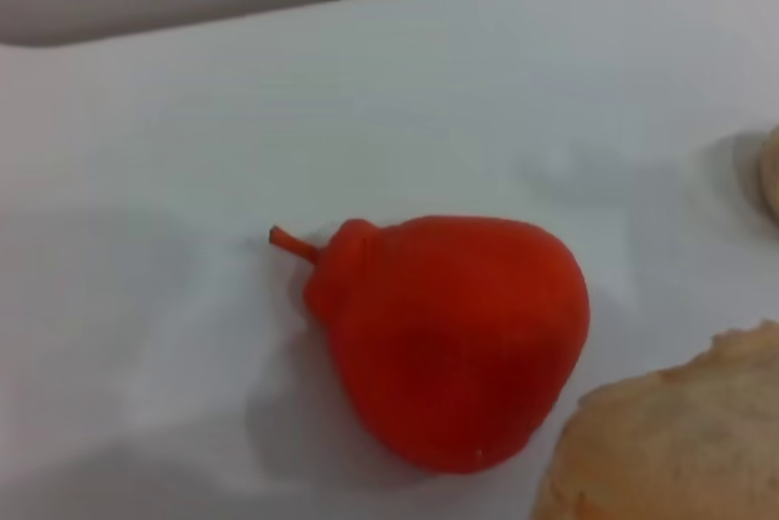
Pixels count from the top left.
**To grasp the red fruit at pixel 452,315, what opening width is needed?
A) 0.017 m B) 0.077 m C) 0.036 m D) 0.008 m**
B) 0.077 m

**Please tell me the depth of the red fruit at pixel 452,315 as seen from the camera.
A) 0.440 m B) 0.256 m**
B) 0.256 m

